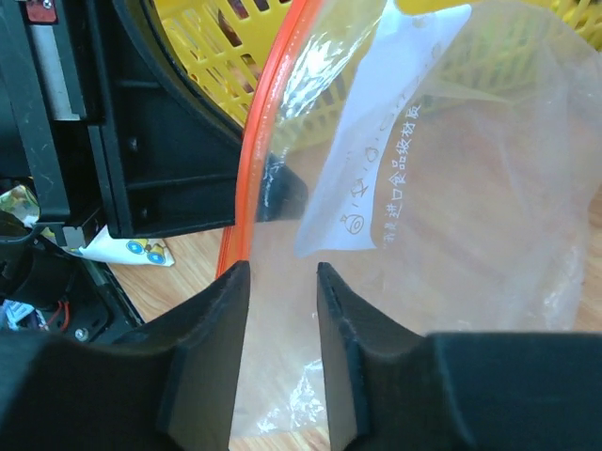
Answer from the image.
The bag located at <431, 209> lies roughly 247 mm from the fingertips.
